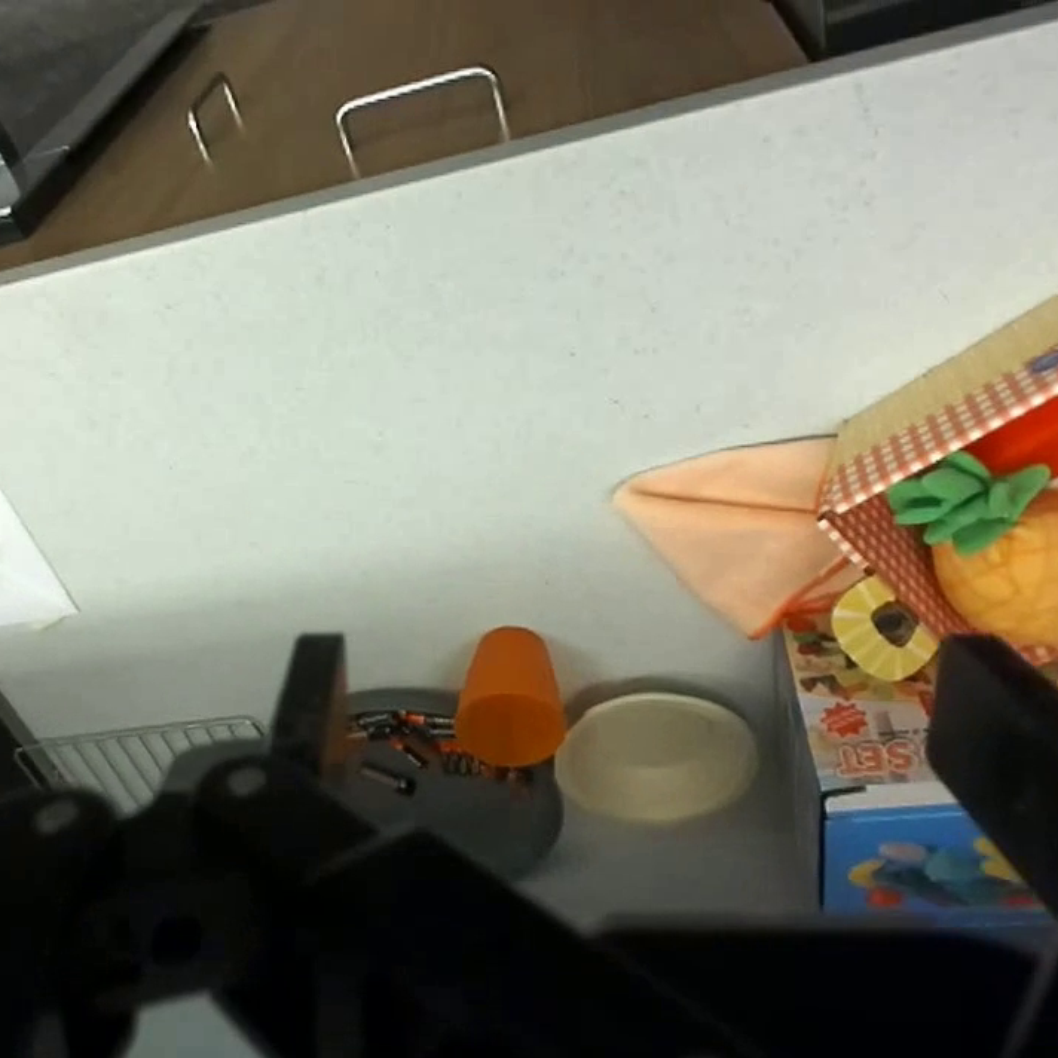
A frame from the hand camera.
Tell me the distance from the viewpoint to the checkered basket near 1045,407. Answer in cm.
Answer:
roughly 59.3 centimeters
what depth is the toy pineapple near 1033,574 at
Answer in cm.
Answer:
roughly 60.1 centimeters
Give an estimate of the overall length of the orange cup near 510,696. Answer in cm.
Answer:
roughly 10.2 centimeters
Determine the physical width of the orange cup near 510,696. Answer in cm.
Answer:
roughly 7.2 centimeters
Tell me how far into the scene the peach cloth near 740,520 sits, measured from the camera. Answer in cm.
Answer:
roughly 71.0 centimeters
